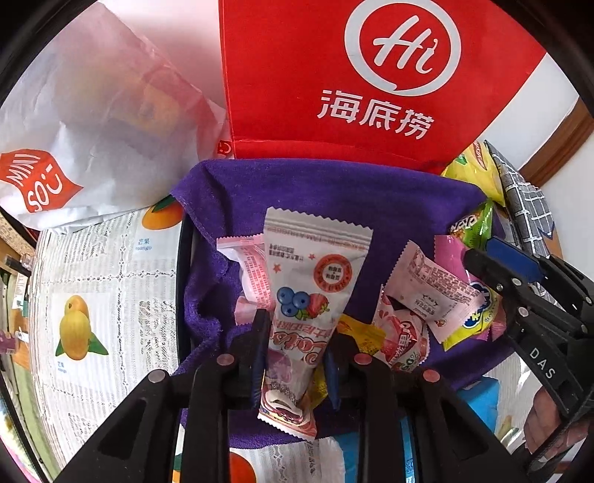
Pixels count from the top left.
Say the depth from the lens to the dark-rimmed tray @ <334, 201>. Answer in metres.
0.20 m

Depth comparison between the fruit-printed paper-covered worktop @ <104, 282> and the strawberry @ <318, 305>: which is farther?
the fruit-printed paper-covered worktop

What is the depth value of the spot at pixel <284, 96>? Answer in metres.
0.13 m

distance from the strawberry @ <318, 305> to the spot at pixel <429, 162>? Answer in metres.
0.20 m

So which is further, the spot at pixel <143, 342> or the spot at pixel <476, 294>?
the spot at pixel <143, 342>

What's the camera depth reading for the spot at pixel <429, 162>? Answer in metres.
0.18 m

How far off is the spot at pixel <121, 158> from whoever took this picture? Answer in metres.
0.11 m

